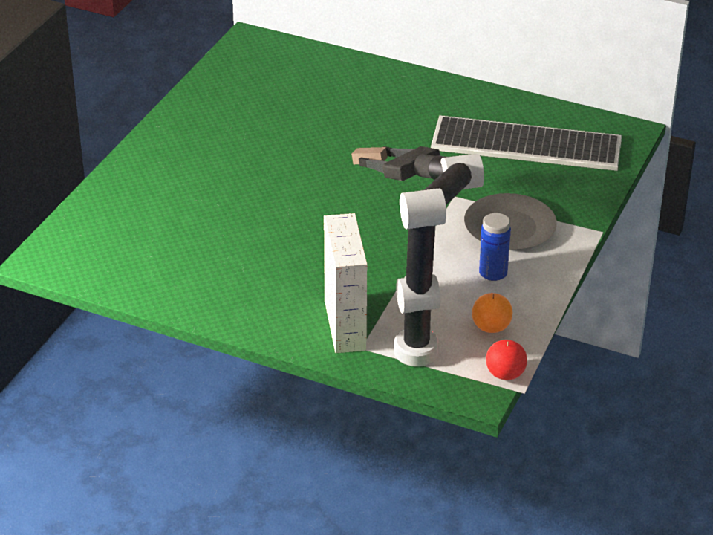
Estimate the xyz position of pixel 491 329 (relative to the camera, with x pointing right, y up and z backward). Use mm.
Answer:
(274, -126, -3615)

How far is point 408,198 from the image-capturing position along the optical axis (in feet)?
10.905

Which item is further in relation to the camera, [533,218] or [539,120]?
[539,120]

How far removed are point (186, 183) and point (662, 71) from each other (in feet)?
3.738

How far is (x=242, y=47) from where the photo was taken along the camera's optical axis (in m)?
4.507

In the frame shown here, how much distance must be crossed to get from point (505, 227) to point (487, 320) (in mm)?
217

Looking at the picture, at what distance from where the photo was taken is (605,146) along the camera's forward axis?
414.3 cm

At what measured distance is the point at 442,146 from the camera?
13.602ft

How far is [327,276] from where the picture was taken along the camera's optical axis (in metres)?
3.618

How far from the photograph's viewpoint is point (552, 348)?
4.731 metres

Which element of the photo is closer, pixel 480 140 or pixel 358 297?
pixel 358 297

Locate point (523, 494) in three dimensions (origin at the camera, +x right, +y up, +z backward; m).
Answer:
(0.406, -0.550, -4.314)

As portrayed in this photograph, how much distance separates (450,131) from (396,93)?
0.225 m

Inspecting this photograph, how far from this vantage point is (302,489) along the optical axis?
4.324 m

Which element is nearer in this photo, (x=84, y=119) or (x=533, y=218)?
(x=533, y=218)

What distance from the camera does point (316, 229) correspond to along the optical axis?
154.31 inches

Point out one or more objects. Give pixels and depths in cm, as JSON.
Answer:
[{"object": "plate", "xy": [522, 215], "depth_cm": 395.4}, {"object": "block", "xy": [370, 154], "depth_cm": 379.5}]

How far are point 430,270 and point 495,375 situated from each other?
25.6cm
